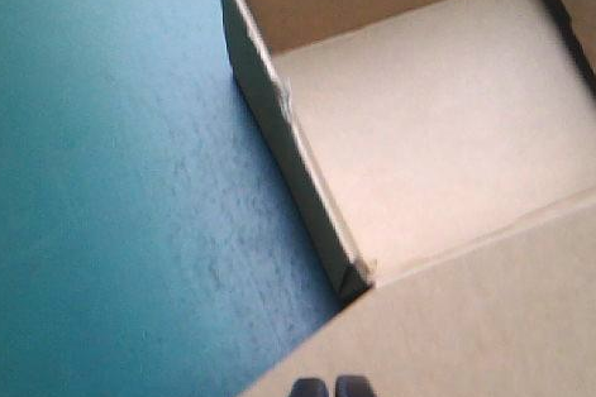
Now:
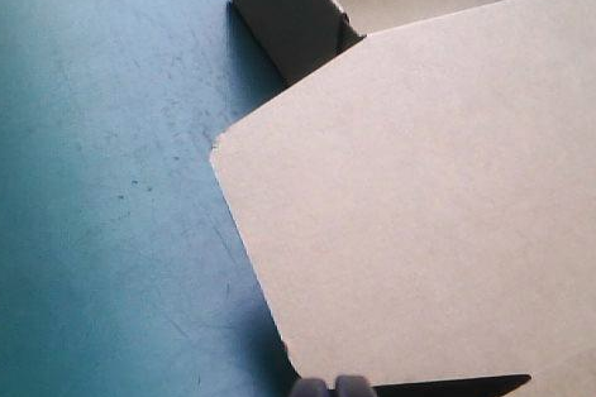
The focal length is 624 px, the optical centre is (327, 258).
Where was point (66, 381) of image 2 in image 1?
out of view
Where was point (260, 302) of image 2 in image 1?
out of view
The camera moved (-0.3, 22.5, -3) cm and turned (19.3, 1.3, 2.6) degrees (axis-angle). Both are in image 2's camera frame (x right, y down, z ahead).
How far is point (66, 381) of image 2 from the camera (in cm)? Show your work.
Match in image 1: out of view, so can't triangulate
Depth ≈ 29.6 cm
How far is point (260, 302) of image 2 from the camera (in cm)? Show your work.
Match in image 1: out of view, so can't triangulate
Depth ≈ 33.0 cm
